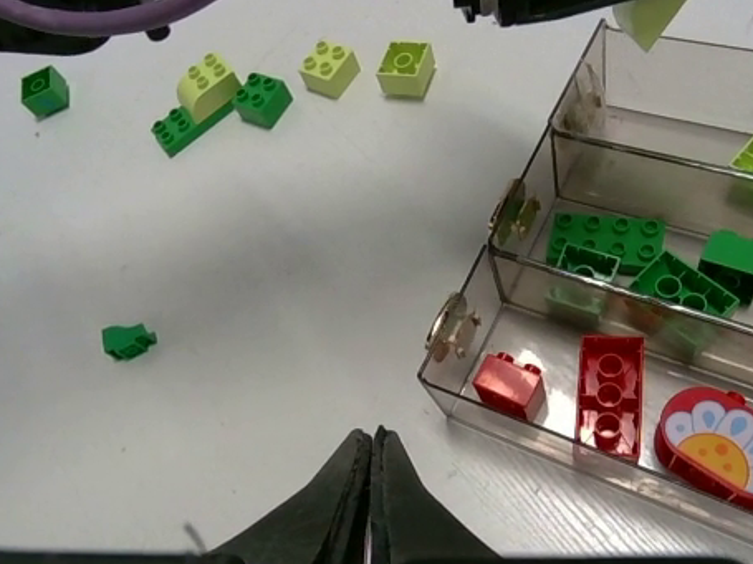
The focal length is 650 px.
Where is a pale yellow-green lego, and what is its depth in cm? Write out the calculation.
Pixel: (211, 83)
Edge pixels: (182, 106), (230, 68)
Size in pixels = sqrt((230 - 182)^2 + (106 - 68)^2) = 61 px
Actual size ≈ 4.8 cm
Distance = focal length * actual size / size in pixels = 650 * 4.8 / 61 = 51.1 cm
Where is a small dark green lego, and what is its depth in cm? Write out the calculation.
Pixel: (262, 100)
Edge pixels: (249, 121), (277, 78)
Size in pixels = sqrt((277 - 249)^2 + (121 - 78)^2) = 51 px
Actual size ≈ 3.8 cm
Distance = focal length * actual size / size in pixels = 650 * 3.8 / 51 = 48.4 cm
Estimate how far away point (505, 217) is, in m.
0.346
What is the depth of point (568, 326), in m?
0.372
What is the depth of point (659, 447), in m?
0.316
